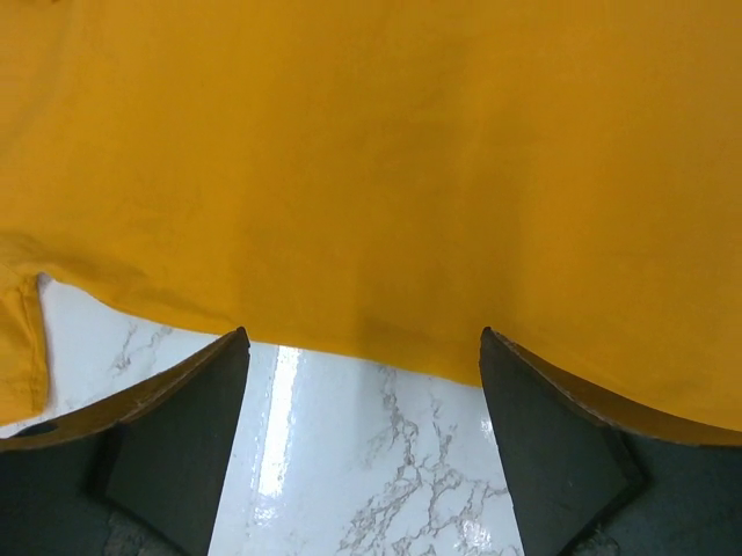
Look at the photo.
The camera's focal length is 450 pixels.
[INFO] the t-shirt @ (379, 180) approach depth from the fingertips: 4.0 inches
